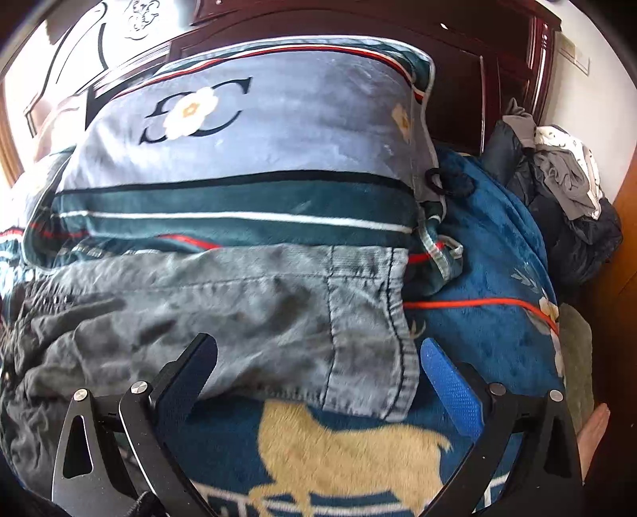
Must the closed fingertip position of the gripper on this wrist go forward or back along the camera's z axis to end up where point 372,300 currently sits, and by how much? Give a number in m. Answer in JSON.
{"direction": "forward", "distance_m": 0.062}

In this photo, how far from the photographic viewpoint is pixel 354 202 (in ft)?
0.68

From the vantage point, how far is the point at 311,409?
0.534 ft

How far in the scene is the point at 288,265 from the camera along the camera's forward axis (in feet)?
0.67

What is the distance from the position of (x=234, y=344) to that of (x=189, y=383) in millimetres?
103

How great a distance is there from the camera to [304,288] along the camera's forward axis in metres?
0.20

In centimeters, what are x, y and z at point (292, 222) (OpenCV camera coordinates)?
(-2.2, -3.8, 21.4)

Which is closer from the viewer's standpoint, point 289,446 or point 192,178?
point 289,446

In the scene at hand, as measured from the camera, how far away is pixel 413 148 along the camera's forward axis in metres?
0.26

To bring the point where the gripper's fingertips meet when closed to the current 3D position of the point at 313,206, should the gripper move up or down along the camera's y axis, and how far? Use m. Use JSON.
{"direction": "up", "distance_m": 0.088}

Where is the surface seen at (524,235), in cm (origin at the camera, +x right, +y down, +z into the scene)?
(29.2, -4.2, 24.9)

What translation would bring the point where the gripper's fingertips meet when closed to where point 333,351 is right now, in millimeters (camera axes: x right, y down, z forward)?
(10, 22, 29)

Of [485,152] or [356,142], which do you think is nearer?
[356,142]

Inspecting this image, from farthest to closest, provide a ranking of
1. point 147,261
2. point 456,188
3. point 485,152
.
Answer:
point 485,152, point 456,188, point 147,261

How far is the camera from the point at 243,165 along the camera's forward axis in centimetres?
22.7

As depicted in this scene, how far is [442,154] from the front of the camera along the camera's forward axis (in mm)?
292

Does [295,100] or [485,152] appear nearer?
[295,100]

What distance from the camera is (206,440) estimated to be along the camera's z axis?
0.15 metres

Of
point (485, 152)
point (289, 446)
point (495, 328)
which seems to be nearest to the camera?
point (289, 446)

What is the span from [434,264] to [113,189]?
1.411 ft

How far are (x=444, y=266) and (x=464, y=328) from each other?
0.201 ft

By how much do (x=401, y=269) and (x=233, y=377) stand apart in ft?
0.49

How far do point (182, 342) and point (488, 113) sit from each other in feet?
1.88

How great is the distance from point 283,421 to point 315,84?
0.33 meters

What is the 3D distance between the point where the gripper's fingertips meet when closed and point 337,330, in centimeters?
5.3

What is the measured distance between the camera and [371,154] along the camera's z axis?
0.690 ft

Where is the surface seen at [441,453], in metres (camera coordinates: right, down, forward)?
(0.096, 0.144, 0.128)
